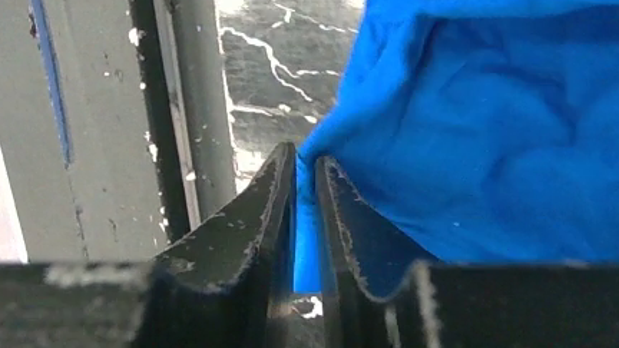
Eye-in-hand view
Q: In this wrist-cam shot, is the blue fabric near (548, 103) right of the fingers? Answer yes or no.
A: yes
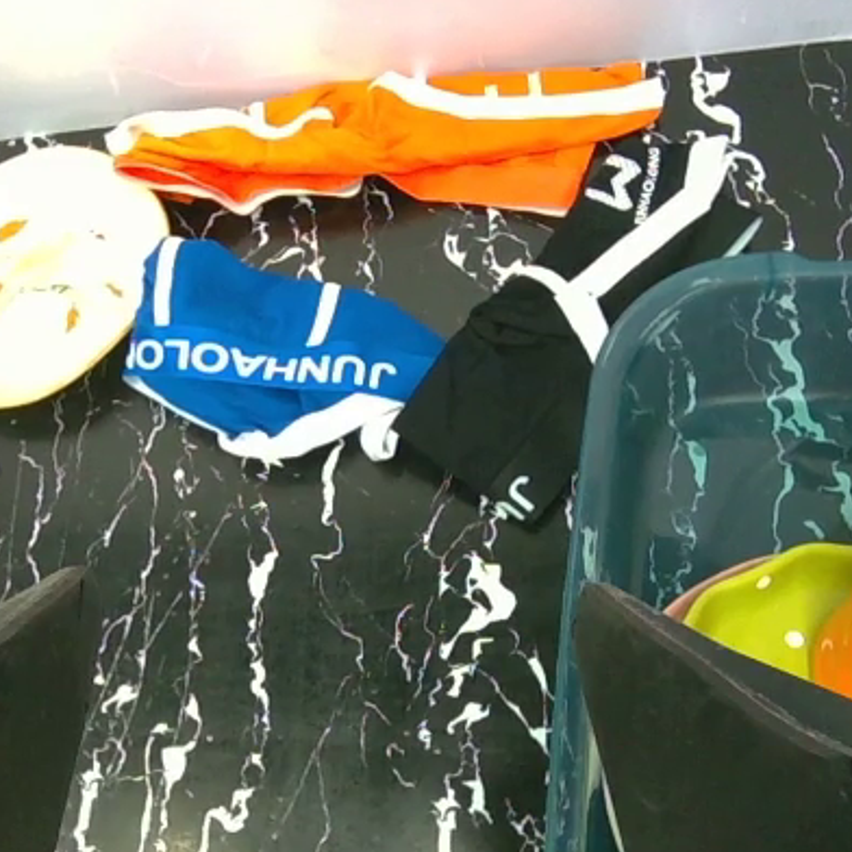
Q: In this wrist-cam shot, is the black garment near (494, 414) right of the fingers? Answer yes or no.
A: yes
